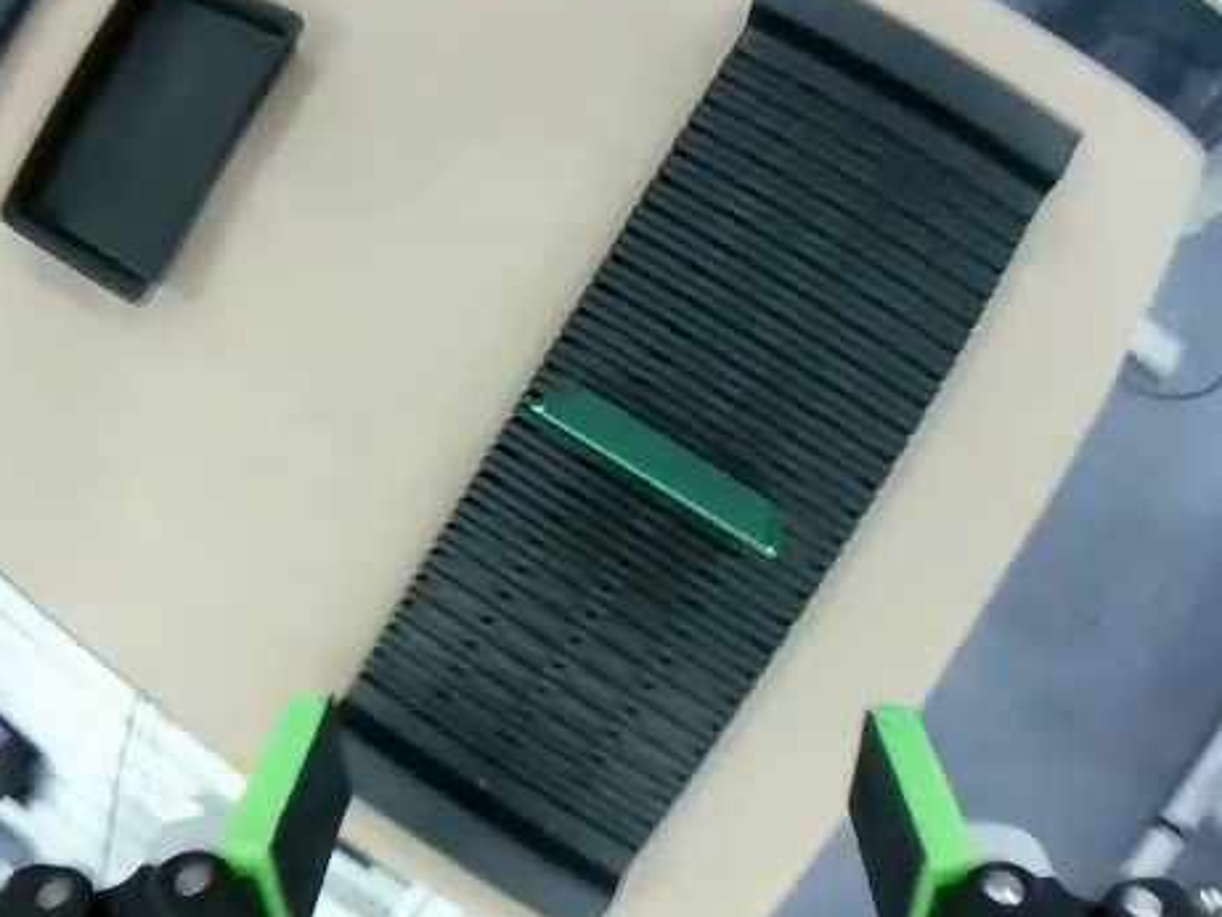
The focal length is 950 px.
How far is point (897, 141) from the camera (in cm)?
44.7
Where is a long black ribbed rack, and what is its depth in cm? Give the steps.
Pixel: (764, 335)
Edges: (543, 363), (844, 541)
Size in the image = sqrt((844 - 543)^2 + (541 - 363)^2) = 350 px
Physical size ≈ 17.5 cm
Depth = focal length * physical size / size in the image = 950 * 17.5 / 350 = 47.5 cm
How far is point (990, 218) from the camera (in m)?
0.443
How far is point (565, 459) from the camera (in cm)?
47.2
